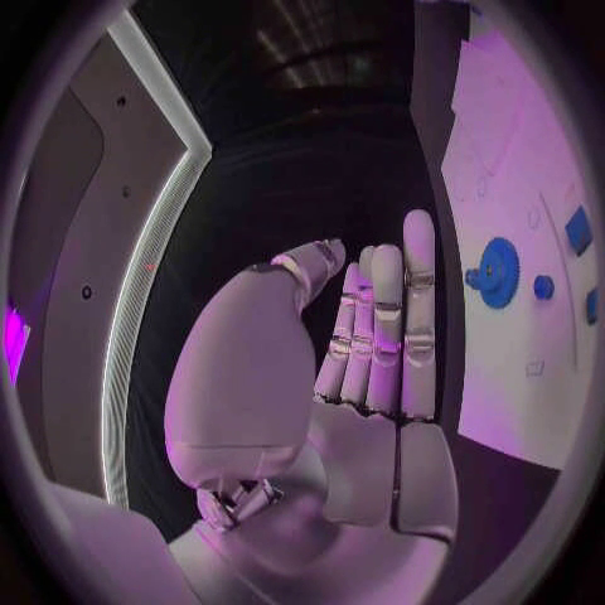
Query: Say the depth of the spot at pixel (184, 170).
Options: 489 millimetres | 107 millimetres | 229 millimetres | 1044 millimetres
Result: 1044 millimetres
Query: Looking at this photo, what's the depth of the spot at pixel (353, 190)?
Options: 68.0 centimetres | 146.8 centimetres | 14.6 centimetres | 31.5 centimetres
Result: 68.0 centimetres
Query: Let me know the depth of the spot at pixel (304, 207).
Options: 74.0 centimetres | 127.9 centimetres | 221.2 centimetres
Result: 74.0 centimetres
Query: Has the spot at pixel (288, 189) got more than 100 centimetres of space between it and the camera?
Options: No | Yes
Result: No
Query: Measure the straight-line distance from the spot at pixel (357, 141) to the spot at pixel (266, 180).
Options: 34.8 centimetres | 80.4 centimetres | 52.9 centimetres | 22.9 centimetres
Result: 52.9 centimetres
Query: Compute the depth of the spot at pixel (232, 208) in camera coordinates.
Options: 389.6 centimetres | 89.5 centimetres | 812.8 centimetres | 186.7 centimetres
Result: 89.5 centimetres
